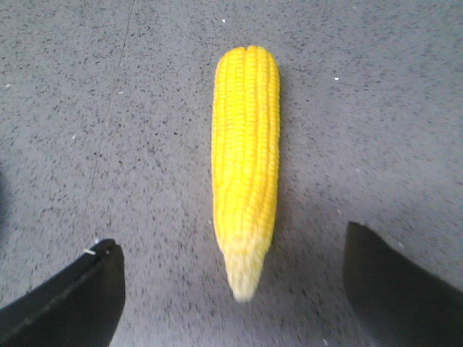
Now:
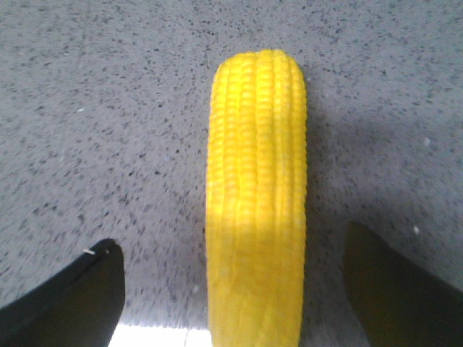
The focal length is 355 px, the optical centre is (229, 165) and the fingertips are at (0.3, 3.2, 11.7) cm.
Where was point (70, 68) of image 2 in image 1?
[114, 65]
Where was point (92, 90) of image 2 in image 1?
[129, 79]
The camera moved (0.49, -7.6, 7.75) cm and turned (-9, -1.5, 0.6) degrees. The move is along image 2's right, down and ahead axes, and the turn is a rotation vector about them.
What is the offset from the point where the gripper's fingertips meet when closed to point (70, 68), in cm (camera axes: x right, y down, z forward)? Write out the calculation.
In image 1: (114, 65)
Lens distortion: small
Corrected for the turn = (114, 65) rotated by (9, 1.5, -0.6) degrees = (116, 4)
Shift in y = 4 - 68 = -64 px
Pixels from centre = 4 - 165 = -161 px
Depth = (focal length * move down - pixels from centre * move ahead) / shift = (355 * (-7.6) - (-161) * 7.75) / (-64) = (-2698 - (-1247.75)) / (-64) = -1450.25 / (-64) = 22.7 cm
Right of the camera: about -10.0 cm
Down from the camera: about -6.1 cm
Offset = (right, down, depth) - fingertips = (-10.0, -6.1, 22.7) - (0.3, 3.2, 11.7) = (-10.3, -9.3, 11.0) cm
Would the fingertips close on that exact spot? no
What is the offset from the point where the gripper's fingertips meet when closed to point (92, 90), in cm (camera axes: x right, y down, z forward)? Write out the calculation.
In image 1: (129, 79)
Lens distortion: small
Corrected for the turn = (129, 79) rotated by (9, 1.5, -0.6) degrees = (133, 19)
Shift in y = 19 - 90 = -71 px
Pixels from centre = 19 - 165 = -146 px
Depth = (focal length * move down - pixels from centre * move ahead) / shift = (355 * (-7.6) - (-146) * 7.75) / (-71) = (-2698 - (-1131.5)) / (-71) = -1566.5 / (-71) = 22.1 cm
Right of the camera = (x - centre x) * depth / focal length = (92 - 229) * 22.1 / 355 = -8.5 cm
Down from the camera = (y - centre y) * depth / focal length = (90 - 165) * 22.1 / 355 = -4.7 cm
Offset = (right, down, depth) - fingertips = (-8.5, -4.7, 22.1) - (0.3, 3.2, 11.7) = (-8.8, -7.9, 10.4) cm
Would the fingertips close on that exact spot? no
